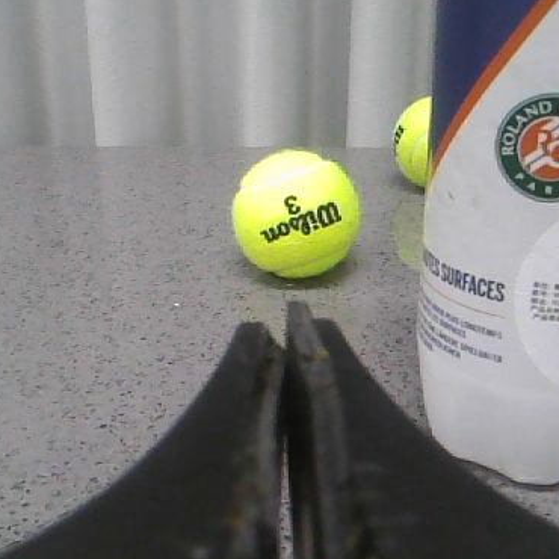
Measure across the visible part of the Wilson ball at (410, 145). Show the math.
True size ≈ 5.5 cm
Edge pixels: (409, 178), (413, 102)
Size in pixels = √((413 - 409)² + (178 - 102)²) = 76 px
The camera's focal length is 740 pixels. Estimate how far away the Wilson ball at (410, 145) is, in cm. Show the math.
Distance from the camera = focal length × true size / size in pixels = 740 × 5.5 / 76 = 53.6 cm
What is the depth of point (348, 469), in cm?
7.5
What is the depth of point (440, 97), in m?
0.225
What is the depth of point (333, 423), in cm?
8.6
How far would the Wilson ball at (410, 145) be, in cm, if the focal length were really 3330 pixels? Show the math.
Distance from the camera = focal length × true size / size in pixels = 3330 × 5.5 / 76 = 241.0 cm
